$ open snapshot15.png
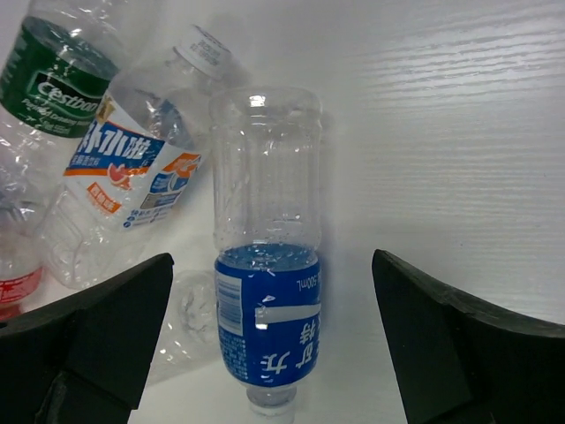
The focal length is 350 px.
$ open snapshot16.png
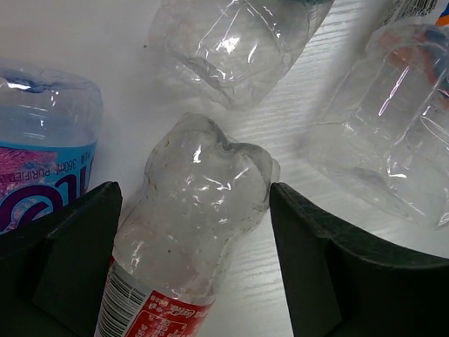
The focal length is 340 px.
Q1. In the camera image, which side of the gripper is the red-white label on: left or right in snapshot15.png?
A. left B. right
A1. A

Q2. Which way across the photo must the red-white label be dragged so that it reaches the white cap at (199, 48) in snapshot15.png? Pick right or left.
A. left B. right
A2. B

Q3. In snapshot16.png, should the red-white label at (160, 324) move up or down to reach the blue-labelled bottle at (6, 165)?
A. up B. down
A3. A

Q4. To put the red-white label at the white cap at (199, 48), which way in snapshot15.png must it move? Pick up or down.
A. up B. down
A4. A

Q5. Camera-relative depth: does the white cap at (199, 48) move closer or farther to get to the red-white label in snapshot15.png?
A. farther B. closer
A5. A

